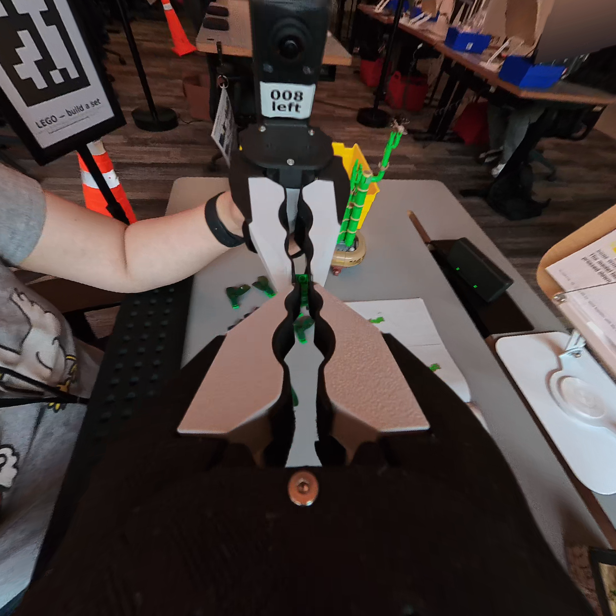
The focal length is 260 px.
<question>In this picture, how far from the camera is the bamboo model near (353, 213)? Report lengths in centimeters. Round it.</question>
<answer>That's 43 cm.</answer>
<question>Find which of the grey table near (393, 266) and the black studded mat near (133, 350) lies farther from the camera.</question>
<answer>I think the grey table.</answer>
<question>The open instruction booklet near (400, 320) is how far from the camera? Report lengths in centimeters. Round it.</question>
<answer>Approximately 46 cm.</answer>
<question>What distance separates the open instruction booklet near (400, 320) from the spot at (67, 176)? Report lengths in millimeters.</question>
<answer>The distance is about 2442 mm.</answer>
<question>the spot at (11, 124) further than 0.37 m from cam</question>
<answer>Yep.</answer>
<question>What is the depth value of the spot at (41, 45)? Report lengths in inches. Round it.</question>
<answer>It's about 19 in away.</answer>
